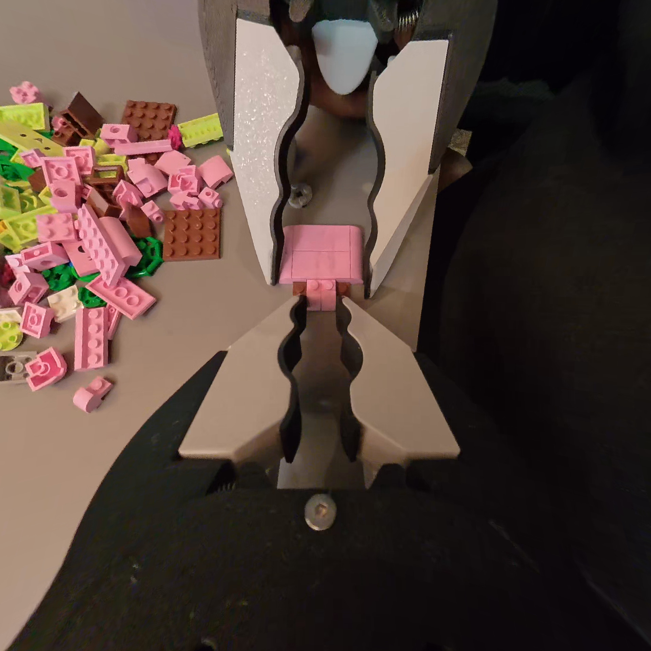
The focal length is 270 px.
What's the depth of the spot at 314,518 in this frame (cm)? Looks like 5.1 centimetres.
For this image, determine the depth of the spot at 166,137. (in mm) About 176 millimetres.
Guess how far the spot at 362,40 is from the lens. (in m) About 0.109 metres from the camera.
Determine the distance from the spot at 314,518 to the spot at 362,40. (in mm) About 162 millimetres, straight-line.
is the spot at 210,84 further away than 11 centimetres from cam Yes
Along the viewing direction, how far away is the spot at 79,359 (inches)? 5.4 inches, roughly.
